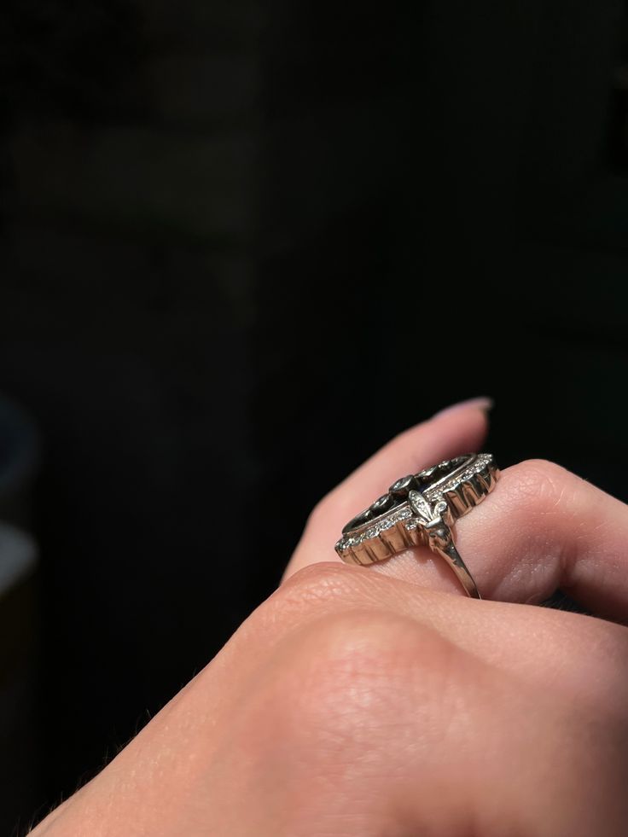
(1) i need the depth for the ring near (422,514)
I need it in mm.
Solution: approximately 150 mm
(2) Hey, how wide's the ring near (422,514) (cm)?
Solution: approximately 2.3 cm
